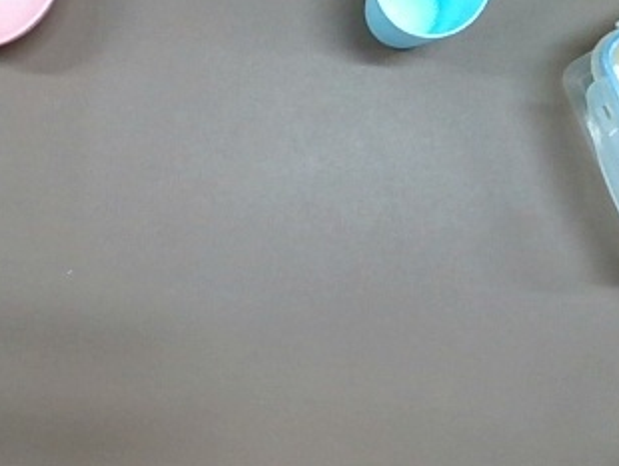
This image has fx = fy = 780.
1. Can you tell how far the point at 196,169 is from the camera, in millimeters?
594 mm
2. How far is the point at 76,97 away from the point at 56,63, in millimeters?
29 mm
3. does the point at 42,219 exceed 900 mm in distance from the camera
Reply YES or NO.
NO
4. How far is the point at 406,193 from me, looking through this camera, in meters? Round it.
0.62 m
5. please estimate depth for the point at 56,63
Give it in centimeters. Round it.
58 cm
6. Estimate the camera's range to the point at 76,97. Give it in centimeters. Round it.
58 cm
